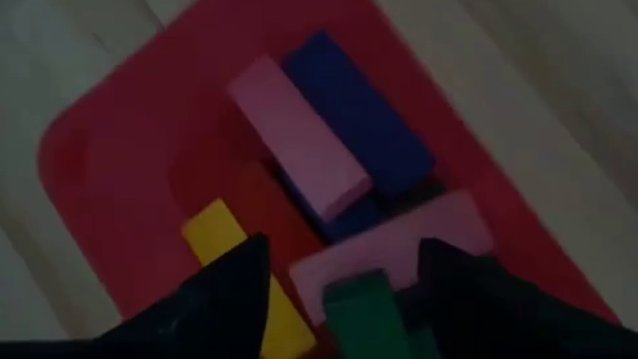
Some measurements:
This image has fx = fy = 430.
I want to know how far the pink block at [391, 256] is from the camera. Answer in mm. A rough figure will do. Digits only. Answer: 160
The spot at [110, 9] further away than the spot at [508, 43]? Answer: Yes.
From the camera, how far is the spot at [416, 243]? Answer in mm. A rough figure will do. Digits only. Answer: 159
How far does the spot at [125, 309] lie from the point of view of this shot? Answer in mm. A rough figure will do. Digits only. Answer: 144
